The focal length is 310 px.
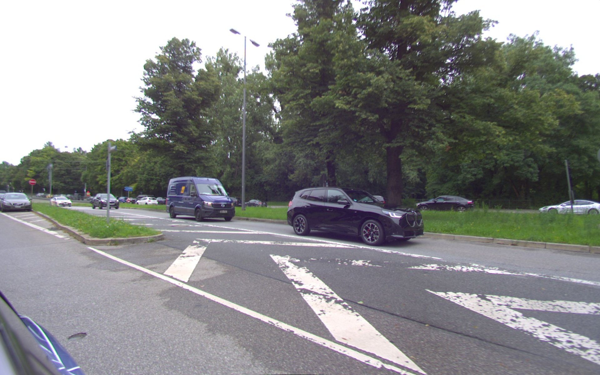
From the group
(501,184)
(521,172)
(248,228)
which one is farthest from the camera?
(501,184)

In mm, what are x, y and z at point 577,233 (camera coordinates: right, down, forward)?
(7939, 1293, 8787)

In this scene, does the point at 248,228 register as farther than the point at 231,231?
Yes

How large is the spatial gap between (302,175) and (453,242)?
41.6 m

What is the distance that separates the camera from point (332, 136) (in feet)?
55.0

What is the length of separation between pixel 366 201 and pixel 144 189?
7945 centimetres

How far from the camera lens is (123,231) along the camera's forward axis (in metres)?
8.96

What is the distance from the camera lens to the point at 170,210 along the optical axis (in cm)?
1954

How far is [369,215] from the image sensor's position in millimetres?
8717

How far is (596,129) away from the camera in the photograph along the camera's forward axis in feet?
107

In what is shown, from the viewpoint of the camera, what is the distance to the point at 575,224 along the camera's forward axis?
37.2 ft

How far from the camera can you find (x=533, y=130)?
13.3 m

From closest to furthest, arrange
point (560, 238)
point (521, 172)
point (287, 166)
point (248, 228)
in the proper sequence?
1. point (560, 238)
2. point (248, 228)
3. point (521, 172)
4. point (287, 166)

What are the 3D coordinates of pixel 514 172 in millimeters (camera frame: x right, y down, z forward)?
(25194, -1563, 35875)

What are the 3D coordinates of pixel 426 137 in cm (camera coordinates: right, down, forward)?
(652, -238, 1550)

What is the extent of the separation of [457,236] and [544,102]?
734 centimetres

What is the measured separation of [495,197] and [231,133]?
134 ft

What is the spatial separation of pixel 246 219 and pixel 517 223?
13480 mm

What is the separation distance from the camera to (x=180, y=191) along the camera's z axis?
18.8 metres

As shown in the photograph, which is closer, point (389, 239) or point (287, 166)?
point (389, 239)

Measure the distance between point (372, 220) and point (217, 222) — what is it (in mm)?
10033

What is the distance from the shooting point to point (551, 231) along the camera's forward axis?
8.91 meters

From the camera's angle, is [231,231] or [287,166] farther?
[287,166]
